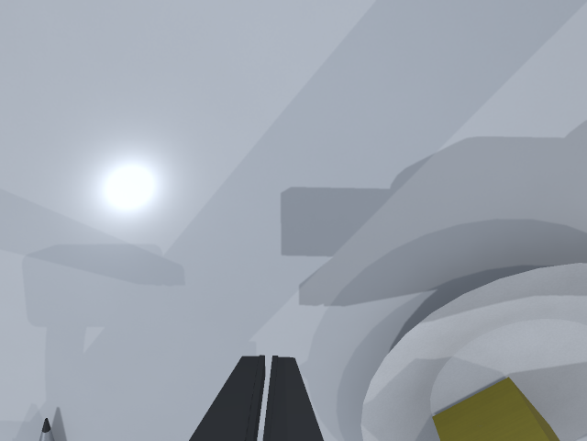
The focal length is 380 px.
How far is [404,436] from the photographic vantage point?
16.7 cm

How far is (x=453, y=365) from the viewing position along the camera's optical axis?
0.522 ft

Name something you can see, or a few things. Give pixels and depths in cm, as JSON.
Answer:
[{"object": "plate", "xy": [486, 352], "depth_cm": 15.6}]

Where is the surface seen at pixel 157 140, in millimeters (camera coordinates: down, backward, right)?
(-27, -128, -46)

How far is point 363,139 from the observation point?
126mm

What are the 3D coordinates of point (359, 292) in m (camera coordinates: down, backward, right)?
(0.029, -0.151, 0.027)

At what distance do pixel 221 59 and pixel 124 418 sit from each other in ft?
0.56

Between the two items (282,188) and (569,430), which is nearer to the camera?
(282,188)

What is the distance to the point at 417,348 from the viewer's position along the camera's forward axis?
14.4cm

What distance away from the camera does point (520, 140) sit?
12.5 cm

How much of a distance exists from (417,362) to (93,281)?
133 millimetres

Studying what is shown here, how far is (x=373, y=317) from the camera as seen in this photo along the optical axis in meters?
0.15

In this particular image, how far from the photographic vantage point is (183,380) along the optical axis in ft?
0.56

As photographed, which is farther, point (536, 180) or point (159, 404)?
point (159, 404)

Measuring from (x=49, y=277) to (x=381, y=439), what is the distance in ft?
0.51

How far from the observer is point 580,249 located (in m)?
0.14

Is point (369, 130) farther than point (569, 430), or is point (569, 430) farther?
point (569, 430)

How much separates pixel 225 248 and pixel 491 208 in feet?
0.32
